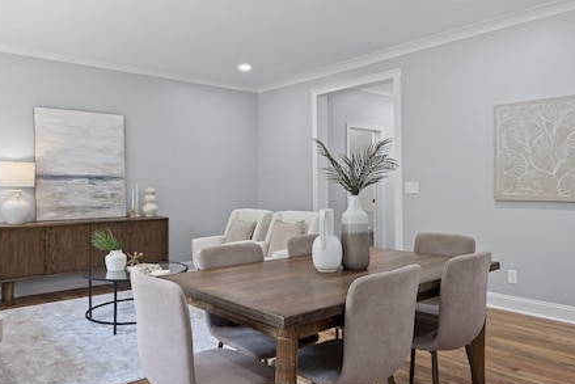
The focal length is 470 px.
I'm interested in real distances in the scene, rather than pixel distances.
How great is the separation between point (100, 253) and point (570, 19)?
16.1 feet

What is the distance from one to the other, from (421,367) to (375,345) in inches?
59.8

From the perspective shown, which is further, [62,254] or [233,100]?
[233,100]

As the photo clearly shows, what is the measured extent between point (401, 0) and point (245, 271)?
2615 millimetres

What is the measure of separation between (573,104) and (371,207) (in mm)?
3652

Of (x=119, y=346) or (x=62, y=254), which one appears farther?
(x=62, y=254)

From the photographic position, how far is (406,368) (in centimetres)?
298

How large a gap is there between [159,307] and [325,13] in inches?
124

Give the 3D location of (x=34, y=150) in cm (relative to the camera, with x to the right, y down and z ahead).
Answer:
(-269, -45, 495)

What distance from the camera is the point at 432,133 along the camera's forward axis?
4640 mm

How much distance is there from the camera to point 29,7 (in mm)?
3739

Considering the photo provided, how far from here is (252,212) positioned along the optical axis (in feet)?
18.5

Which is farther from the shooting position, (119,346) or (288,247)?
(119,346)

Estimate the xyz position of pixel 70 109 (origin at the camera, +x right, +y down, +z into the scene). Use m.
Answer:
(-2.42, -0.92, 5.17)

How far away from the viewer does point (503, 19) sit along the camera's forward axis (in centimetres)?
407

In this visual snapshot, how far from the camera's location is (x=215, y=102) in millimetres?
6430

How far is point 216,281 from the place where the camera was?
204 cm

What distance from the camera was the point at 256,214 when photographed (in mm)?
5566

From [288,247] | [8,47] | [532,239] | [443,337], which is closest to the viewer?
[443,337]

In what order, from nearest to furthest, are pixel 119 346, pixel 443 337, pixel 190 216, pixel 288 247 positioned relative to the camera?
pixel 443 337, pixel 288 247, pixel 119 346, pixel 190 216

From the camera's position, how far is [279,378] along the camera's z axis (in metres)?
1.54

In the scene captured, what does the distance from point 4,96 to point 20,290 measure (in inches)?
79.8

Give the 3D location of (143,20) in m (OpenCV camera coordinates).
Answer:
(-1.25, -1.49, 4.06)
